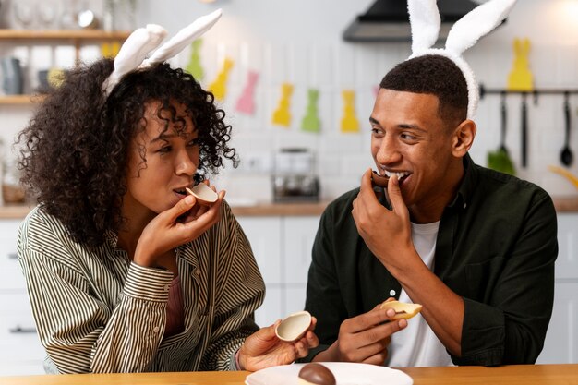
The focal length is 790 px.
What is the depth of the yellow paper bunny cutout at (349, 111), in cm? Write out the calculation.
Endpoints: (350, 89), (349, 133)
Actual span ~ 24.9 cm
Apparent span = sqrt((350 - 349)**2 + (133 - 89)**2) = 44 px
Distance from the camera = focal length * actual span / apparent span = 790 * 24.9 / 44 = 447.1 cm
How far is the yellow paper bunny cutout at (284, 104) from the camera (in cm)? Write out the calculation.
Endpoints: (286, 82), (280, 126)
Actual span ~ 25.0 cm
Apparent span = sqrt((286 - 280)**2 + (126 - 82)**2) = 44 px
Distance from the camera = focal length * actual span / apparent span = 790 * 25.0 / 44 = 448.9 cm
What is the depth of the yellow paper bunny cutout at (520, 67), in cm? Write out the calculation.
Endpoints: (520, 38), (519, 91)
Actual span ~ 30.7 cm
Apparent span = sqrt((520 - 519)**2 + (91 - 38)**2) = 53 px
Distance from the camera = focal length * actual span / apparent span = 790 * 30.7 / 53 = 457.6 cm
